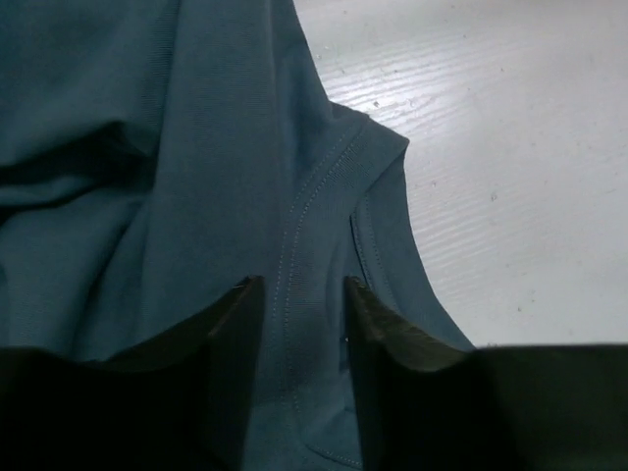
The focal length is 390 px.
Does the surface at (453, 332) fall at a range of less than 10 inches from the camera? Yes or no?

yes

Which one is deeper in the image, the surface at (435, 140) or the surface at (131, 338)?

the surface at (435, 140)

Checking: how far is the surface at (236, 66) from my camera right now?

6 inches

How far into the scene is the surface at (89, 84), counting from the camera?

5 inches

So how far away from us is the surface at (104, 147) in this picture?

6 inches

